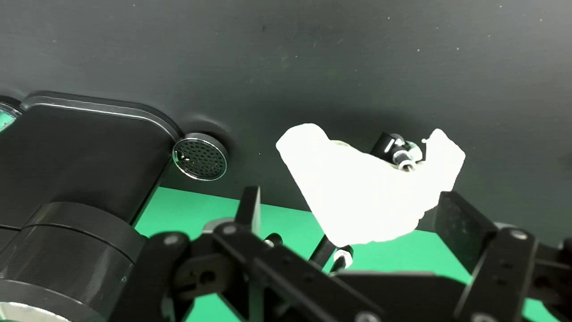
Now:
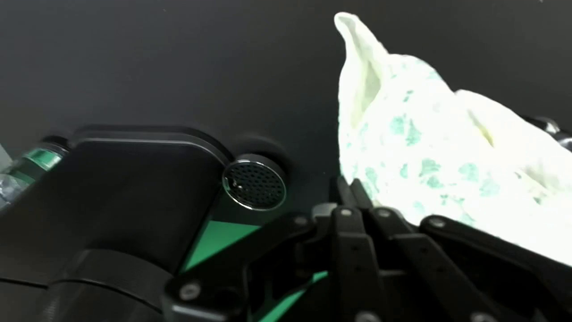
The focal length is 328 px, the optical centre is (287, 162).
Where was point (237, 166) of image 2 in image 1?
[186, 142]
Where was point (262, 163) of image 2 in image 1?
[208, 142]
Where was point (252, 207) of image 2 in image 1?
[196, 177]
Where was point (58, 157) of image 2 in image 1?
[10, 117]
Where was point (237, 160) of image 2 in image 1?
[186, 137]
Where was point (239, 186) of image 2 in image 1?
[187, 159]
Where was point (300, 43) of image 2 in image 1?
[247, 49]
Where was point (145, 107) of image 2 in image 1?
[104, 82]
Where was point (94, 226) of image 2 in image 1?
[57, 183]
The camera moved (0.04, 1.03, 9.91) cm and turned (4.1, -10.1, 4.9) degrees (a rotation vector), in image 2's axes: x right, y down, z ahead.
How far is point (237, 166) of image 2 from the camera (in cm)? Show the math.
Same point in image 1: (186, 142)
Lens distortion: small
Without the rotation = (186, 142) rotated by (-4.1, 10.1, -4.9) degrees = (246, 172)
Parallax in x = 246 - 237 = 9 px, too small to triangulate
Depth by eye ≈ 43.4 cm
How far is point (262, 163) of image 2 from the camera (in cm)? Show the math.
Same point in image 1: (208, 142)
Lens distortion: small
Without the rotation = (208, 142) rotated by (-4.1, 10.1, -4.9) degrees = (267, 170)
Parallax in y = 170 - 163 = 7 px, too small to triangulate
Depth by eye ≈ 42.4 cm
